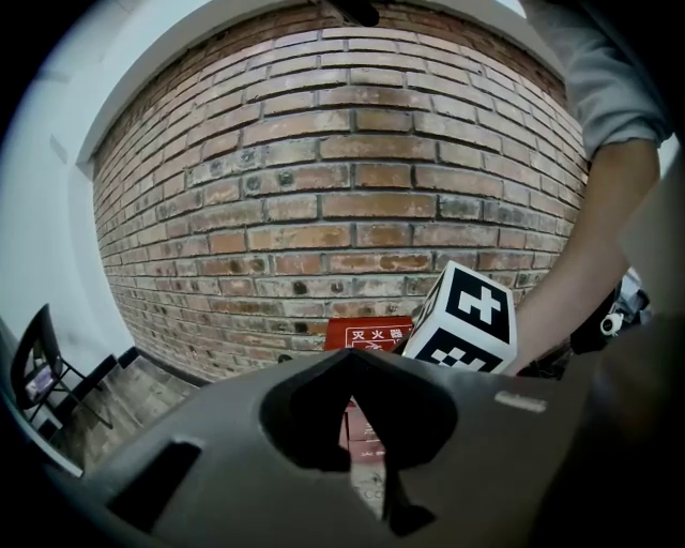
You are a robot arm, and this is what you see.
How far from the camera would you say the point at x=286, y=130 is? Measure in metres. Approx. 0.258 metres.
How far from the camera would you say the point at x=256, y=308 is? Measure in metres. Approx. 0.392 metres.
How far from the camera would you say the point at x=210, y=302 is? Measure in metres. Approx. 0.396 metres.
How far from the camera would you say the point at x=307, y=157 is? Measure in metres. Approx. 0.278 metres.
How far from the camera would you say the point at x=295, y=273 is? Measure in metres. Approx. 0.356 metres.
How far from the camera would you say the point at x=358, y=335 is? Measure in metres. Approx. 0.312 metres.
